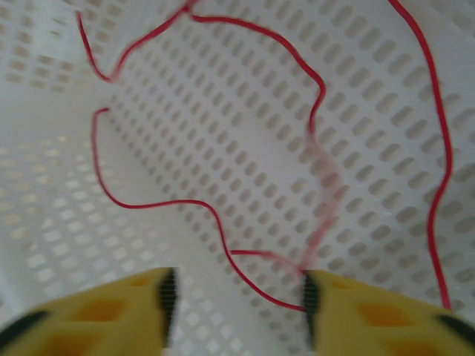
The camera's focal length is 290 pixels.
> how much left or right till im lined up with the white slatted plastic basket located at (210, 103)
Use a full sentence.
The side offset from the fingertips to the white slatted plastic basket located at (210, 103) works out to 1.9 cm to the left.
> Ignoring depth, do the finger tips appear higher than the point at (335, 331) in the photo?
Yes.
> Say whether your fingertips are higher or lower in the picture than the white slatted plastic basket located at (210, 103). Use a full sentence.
In the picture, the fingertips appear lower than the white slatted plastic basket located at (210, 103).
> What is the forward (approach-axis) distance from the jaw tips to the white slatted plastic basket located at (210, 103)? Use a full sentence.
Moving straight along its axis, the tool tip reaches the level of the white slatted plastic basket located at (210, 103) after 11.9 cm.
